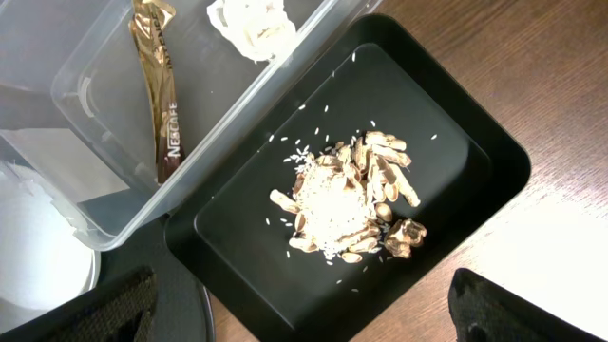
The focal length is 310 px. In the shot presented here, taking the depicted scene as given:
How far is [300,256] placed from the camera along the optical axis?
0.30 metres

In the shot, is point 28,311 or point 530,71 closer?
point 530,71

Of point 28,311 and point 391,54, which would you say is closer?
point 391,54

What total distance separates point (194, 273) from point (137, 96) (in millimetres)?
181

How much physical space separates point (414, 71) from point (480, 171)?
0.356 ft

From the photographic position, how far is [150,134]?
0.30m

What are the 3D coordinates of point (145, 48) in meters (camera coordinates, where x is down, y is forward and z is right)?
(-0.109, 0.275, -0.140)

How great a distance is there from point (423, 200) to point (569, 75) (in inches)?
6.45

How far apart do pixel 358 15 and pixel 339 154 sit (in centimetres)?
12.6

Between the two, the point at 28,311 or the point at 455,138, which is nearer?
the point at 455,138

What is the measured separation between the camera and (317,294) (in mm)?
305

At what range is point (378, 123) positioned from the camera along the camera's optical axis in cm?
28.4

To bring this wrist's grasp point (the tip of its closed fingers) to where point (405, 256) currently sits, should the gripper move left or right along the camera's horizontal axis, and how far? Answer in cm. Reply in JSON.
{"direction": "right", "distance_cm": 9.1}

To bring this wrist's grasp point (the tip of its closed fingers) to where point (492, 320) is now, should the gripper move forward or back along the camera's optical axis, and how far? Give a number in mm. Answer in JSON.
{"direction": "back", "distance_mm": 21}

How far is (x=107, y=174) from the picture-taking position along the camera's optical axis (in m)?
0.28

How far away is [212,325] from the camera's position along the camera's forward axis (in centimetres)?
30.5

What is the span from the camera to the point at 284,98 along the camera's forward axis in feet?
0.88

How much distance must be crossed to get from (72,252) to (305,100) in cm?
29.0

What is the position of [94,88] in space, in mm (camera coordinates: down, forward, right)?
(-82, 308, -208)

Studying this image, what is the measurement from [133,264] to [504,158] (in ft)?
1.22

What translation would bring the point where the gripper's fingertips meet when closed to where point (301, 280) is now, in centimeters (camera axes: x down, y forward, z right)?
(7.5, 21.1, 0.0)

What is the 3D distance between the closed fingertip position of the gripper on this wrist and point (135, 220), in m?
0.16

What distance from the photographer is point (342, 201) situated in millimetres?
284

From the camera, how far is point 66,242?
0.32m

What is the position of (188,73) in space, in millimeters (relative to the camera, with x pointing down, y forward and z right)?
(-94, 297, -109)
